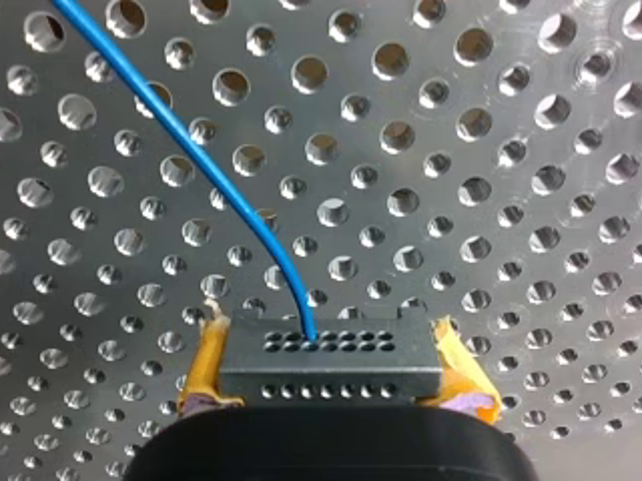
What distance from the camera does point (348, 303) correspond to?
0.192m

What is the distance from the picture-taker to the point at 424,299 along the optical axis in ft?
0.629

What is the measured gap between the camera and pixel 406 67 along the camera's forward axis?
15.2 cm

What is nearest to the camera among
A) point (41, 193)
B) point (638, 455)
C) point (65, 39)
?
point (65, 39)

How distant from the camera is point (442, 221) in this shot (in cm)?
18.0

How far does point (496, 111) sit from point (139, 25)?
91mm

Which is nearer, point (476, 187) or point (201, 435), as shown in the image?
point (201, 435)

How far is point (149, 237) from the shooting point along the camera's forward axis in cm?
17.6

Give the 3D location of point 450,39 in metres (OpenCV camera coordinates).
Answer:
(0.031, -0.049, 0.148)

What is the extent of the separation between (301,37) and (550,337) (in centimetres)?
12.8

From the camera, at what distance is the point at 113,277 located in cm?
18.6

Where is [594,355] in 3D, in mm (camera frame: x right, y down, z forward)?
(94, 40, 207)

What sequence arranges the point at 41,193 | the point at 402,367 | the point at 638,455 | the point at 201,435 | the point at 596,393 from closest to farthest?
the point at 201,435
the point at 402,367
the point at 41,193
the point at 596,393
the point at 638,455

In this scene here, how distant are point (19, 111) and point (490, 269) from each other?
0.456 feet

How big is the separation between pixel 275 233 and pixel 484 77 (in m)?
0.071

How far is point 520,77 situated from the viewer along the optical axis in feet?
0.509

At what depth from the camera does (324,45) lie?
14.8 centimetres

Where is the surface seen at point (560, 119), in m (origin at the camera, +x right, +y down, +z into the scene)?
(0.063, -0.032, 0.161)

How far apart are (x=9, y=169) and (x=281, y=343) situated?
97 millimetres

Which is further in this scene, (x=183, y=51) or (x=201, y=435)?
(x=183, y=51)

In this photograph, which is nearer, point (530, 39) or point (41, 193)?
point (530, 39)

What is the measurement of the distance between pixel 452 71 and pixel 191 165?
73mm

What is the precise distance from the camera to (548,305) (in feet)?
0.637
